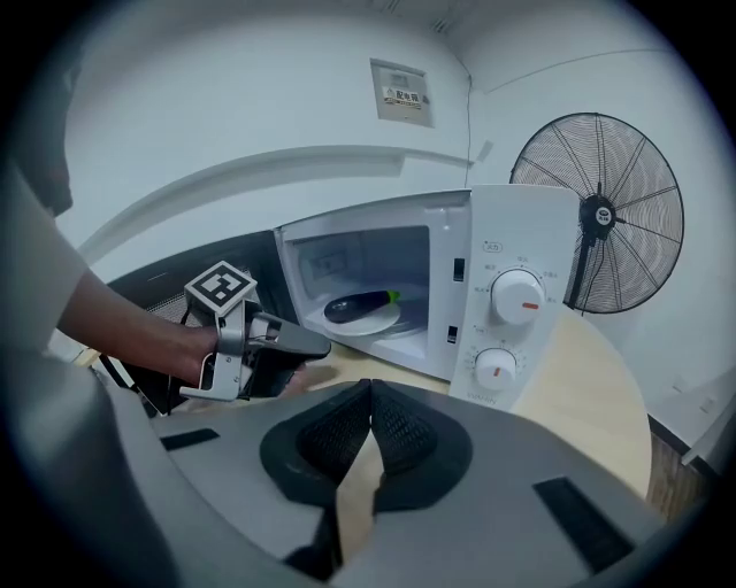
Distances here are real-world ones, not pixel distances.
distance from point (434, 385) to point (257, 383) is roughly 247 mm
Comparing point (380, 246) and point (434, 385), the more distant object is point (380, 246).
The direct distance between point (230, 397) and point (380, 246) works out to 478 mm.
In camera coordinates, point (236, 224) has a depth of 878 mm.
